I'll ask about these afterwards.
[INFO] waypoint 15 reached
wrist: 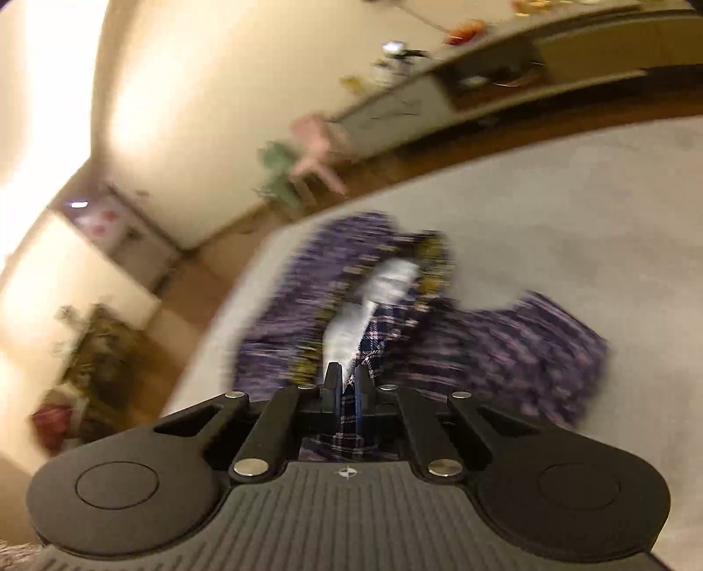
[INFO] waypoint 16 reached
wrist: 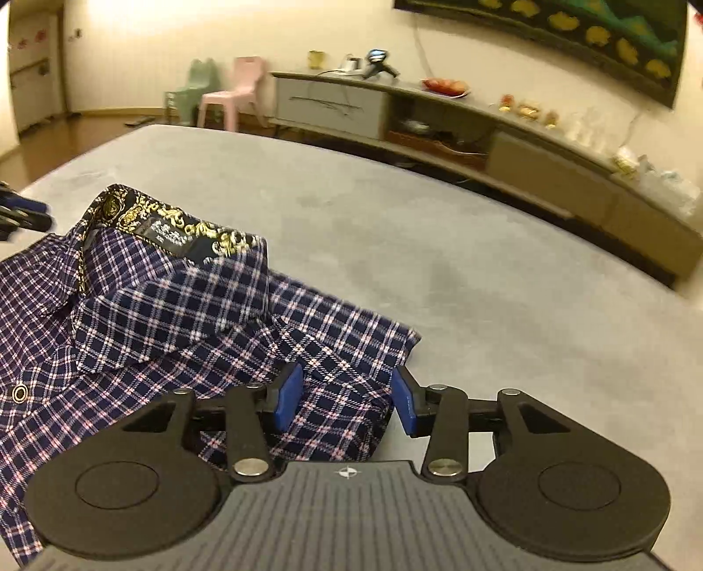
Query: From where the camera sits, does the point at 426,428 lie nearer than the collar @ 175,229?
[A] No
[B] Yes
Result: [B]
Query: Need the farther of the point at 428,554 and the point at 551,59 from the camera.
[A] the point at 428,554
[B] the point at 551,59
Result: [B]
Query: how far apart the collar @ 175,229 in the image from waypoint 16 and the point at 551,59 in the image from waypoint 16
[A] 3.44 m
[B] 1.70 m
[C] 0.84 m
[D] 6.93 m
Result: [B]
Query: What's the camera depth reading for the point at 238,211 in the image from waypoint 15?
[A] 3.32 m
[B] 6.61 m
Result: [A]
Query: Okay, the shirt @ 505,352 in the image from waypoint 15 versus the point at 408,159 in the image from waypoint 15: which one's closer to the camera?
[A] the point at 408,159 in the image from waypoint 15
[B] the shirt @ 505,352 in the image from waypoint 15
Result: [B]
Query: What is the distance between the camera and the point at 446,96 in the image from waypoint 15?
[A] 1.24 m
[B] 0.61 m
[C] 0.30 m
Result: [A]
